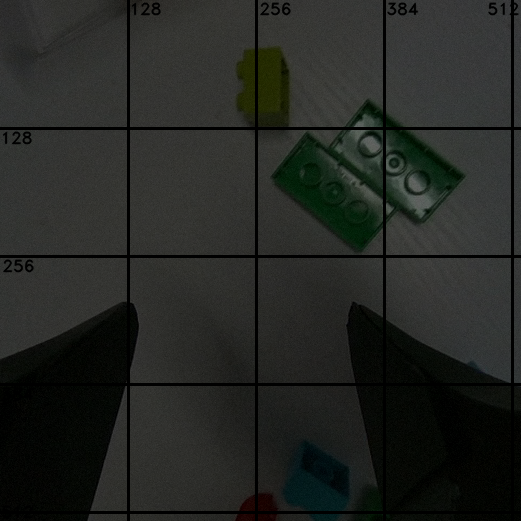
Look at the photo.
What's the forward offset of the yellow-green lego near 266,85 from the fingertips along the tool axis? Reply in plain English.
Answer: Measured along the approach axis, the fingertips are short of the yellow-green lego near 266,85 by 12.1 cm.
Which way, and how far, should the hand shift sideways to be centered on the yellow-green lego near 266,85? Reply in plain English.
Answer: The lateral offset of the yellow-green lego near 266,85 from the gripper fingertips is 0.9 cm right.
